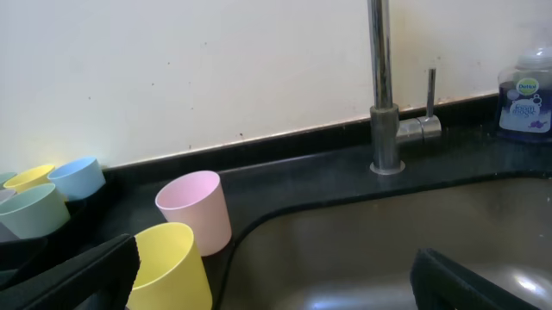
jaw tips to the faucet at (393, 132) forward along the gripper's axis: 27.9 cm
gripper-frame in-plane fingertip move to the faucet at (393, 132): right: 15.3 cm, down: 7.1 cm
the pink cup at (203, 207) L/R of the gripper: left
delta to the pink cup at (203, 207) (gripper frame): left: 8.0 cm, down: 11.7 cm, forward: 17.3 cm
